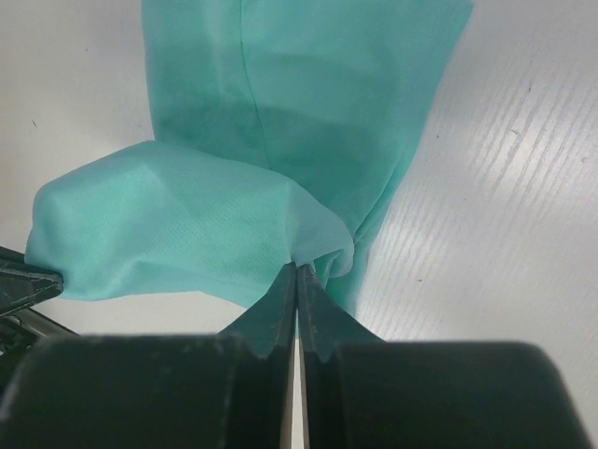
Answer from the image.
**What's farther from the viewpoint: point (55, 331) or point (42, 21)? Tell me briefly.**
It would be point (55, 331).

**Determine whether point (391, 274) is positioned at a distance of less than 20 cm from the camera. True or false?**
false

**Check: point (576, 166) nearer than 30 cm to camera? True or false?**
true

